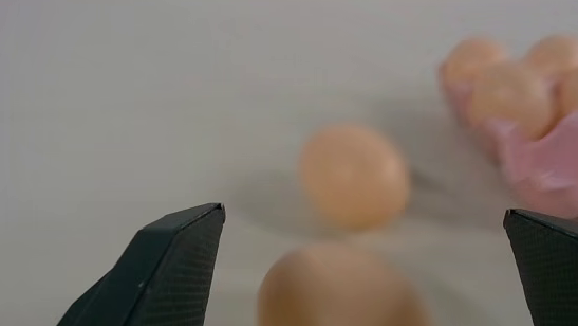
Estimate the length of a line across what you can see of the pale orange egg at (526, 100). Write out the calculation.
Physical span ≈ 3.9 cm
Opposite edges: (475, 89), (555, 107)
Apparent span = √((555 - 475)² + (107 - 89)²) = 82 px
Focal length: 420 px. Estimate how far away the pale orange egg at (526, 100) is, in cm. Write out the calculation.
Distance = focal length · physical span / apparent span = 420 · 3.9 / 82 = 20.0 cm
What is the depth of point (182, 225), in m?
0.078
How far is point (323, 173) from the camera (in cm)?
16.1
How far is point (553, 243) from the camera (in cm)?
8.2
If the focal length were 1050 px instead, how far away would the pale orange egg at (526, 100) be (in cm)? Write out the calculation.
Distance = focal length · physical span / apparent span = 1050 · 3.9 / 82 = 49.9 cm
